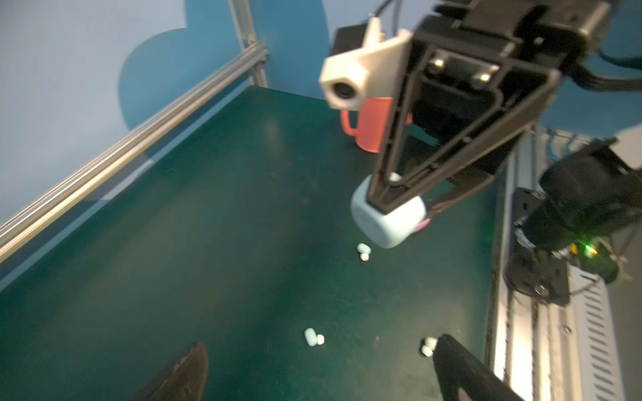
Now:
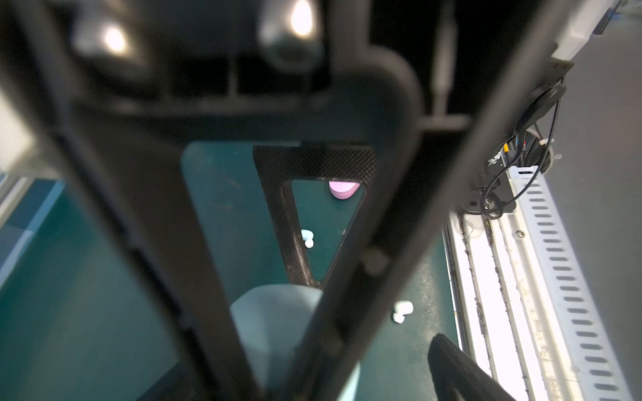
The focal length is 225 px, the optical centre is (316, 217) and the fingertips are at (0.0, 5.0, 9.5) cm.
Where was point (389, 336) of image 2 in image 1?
[412, 363]
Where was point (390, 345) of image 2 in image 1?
[410, 372]
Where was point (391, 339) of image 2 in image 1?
[413, 367]
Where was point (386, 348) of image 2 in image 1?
[406, 372]
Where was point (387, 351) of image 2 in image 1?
[407, 375]
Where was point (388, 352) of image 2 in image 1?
[407, 376]
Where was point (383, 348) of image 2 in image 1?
[404, 371]
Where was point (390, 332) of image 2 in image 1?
[414, 359]
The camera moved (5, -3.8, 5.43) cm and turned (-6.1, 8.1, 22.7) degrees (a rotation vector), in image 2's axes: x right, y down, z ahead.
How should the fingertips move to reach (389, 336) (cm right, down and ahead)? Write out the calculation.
Same point in image 1: (412, 363)
Lens distortion: small
With the camera's turn undone = (412, 363) rotated by (6.1, -8.1, -22.7) degrees = (412, 288)
Shift in y = 288 - 336 = -48 px
Pixels from centre = 288 - 217 = 71 px
Depth = (focal length · move down - pixels from centre · move ahead) / shift = (225 · (-3.8) - 71 · 5.43) / (-48) = (-855 - 385.53) / (-48) = -1240.53 / (-48) = 25.8 cm
Right of the camera ≈ 8.4 cm
Down from the camera ≈ 12.7 cm
From the fingertips = (right, down, depth) - fingertips = (8.4, 12.7, 25.8) - (0.0, 5.0, 9.5) = (8.4, 7.7, 16.3) cm
Between the fingers? no
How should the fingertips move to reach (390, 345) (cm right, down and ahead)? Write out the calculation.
Same point in image 1: (410, 372)
Lens distortion: small
With the camera's turn undone = (410, 372) rotated by (6.1, -8.1, -22.7) degrees = (413, 296)
Shift in y = 296 - 345 = -49 px
Pixels from centre = 296 - 217 = 79 px
Depth = (focal length · move down - pixels from centre · move ahead) / shift = (225 · (-3.8) - 79 · 5.43) / (-49) = (-855 - 428.97) / (-49) = -1283.97 / (-49) = 26.2 cm
Right of the camera ≈ 8.5 cm
Down from the camera ≈ 14.0 cm
From the fingertips = (right, down, depth) - fingertips = (8.5, 14.0, 26.2) - (0.0, 5.0, 9.5) = (8.5, 9.0, 16.7) cm
Between the fingers? no
